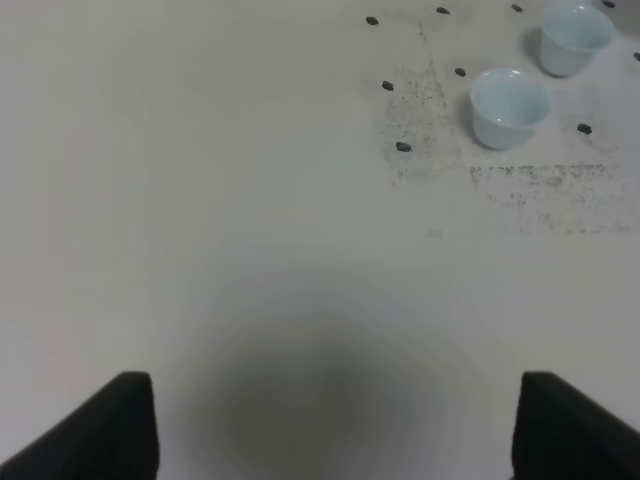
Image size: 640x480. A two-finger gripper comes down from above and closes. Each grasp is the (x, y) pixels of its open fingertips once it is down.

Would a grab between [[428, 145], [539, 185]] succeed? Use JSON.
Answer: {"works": false, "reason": "slips"}

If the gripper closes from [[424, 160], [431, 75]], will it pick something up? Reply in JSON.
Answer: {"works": false, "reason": "misses"}

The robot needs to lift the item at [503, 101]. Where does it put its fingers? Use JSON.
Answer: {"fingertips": [[447, 108], [553, 146]]}

